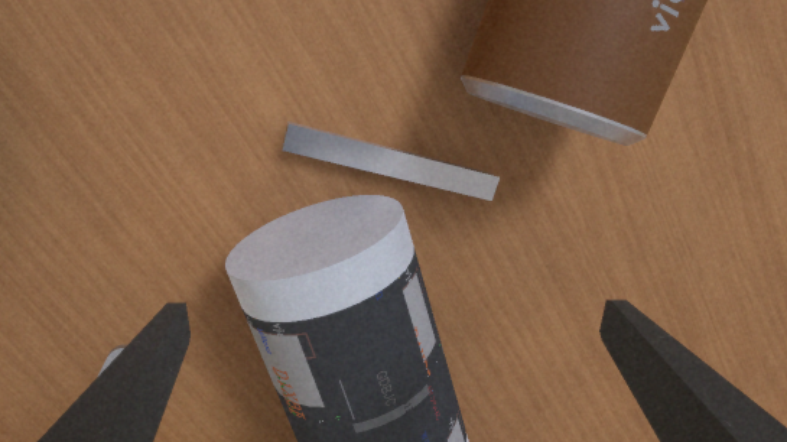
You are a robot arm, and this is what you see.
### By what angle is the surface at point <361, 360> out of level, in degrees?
3

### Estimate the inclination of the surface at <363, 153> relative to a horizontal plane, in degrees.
0

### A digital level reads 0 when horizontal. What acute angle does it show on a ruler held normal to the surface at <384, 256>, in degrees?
54

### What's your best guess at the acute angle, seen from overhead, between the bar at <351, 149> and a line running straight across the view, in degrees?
17

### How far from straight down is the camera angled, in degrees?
22

